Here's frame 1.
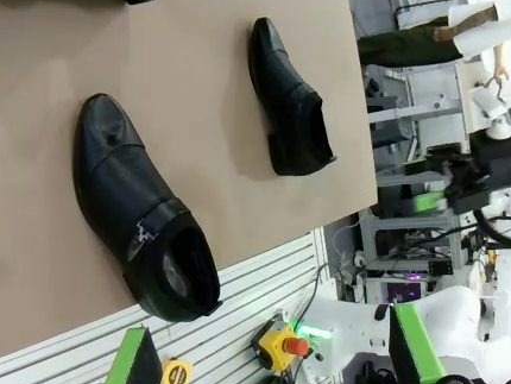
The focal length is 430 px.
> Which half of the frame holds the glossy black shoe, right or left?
left
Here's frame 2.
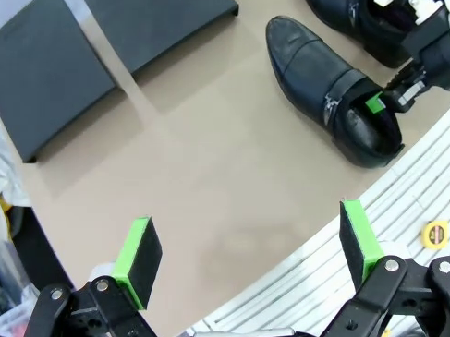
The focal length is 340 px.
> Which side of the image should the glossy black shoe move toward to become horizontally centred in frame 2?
left
